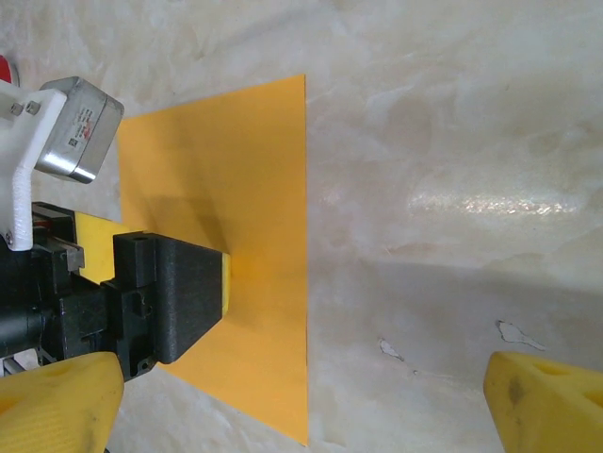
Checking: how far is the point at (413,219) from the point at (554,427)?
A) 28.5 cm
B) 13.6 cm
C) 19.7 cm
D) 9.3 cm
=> D) 9.3 cm
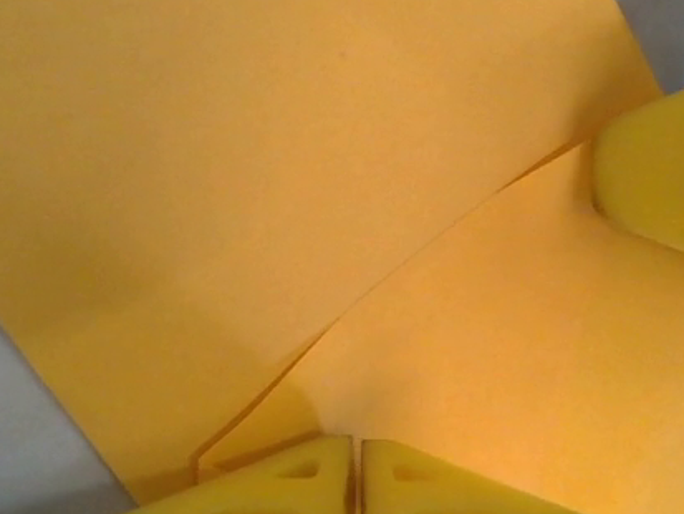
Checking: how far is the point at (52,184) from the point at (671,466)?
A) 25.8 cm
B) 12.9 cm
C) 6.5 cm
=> B) 12.9 cm
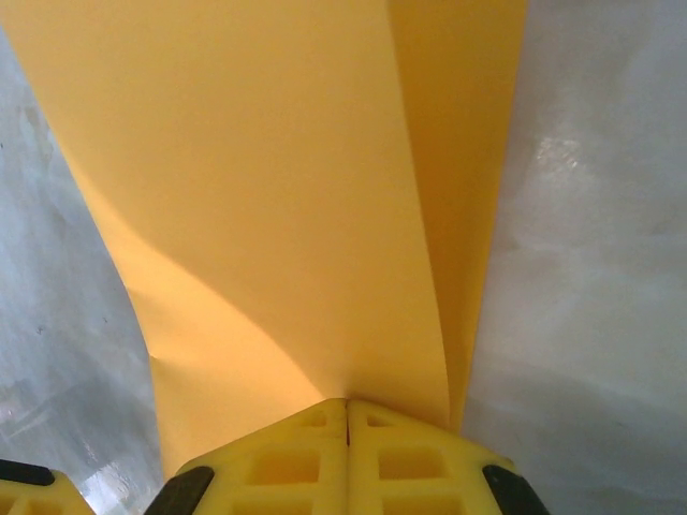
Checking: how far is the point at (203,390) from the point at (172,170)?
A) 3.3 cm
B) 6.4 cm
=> B) 6.4 cm
